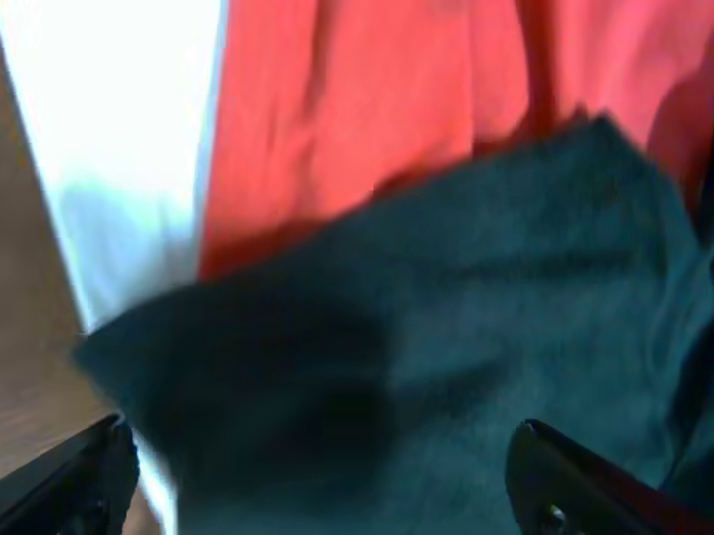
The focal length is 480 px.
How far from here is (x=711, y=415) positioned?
6.60 inches

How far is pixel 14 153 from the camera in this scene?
0.118 metres

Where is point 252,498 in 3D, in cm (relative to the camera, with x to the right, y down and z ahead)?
(-2.6, 5.7, 11.7)

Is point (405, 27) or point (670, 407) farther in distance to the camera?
point (670, 407)

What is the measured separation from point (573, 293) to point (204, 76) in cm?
12.7

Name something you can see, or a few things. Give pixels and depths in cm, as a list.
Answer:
- teal cloth (446,342): 13.8 cm

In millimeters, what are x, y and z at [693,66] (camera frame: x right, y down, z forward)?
(123, -74, 185)

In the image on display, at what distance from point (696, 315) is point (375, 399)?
0.116m

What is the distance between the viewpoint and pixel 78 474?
7.0cm

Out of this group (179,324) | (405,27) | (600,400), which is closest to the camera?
(179,324)

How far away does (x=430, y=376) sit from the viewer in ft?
0.450

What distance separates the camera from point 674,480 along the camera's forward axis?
16.8cm

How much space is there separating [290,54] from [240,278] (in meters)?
0.063

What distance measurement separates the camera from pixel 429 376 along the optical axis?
0.449ft

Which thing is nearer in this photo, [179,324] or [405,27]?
[179,324]

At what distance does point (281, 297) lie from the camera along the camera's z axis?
0.124 meters

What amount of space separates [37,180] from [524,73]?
0.147 metres

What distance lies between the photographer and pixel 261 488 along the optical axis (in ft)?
0.385
